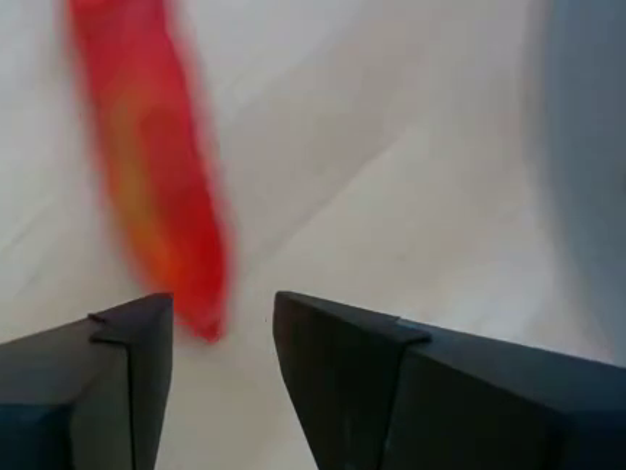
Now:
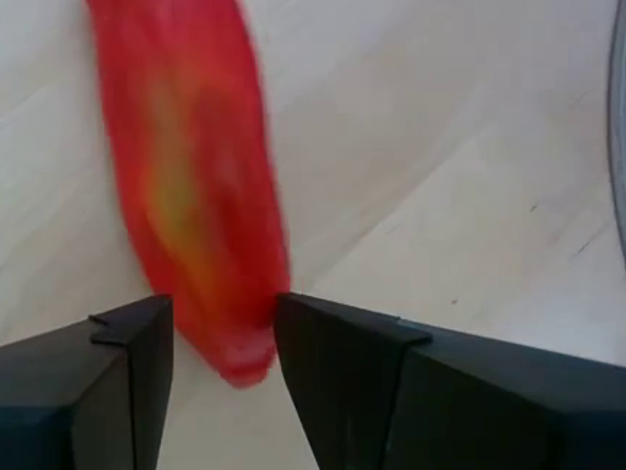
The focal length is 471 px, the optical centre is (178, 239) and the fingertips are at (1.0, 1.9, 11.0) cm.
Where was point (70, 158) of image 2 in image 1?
[66, 150]
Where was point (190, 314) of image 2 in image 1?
[162, 285]
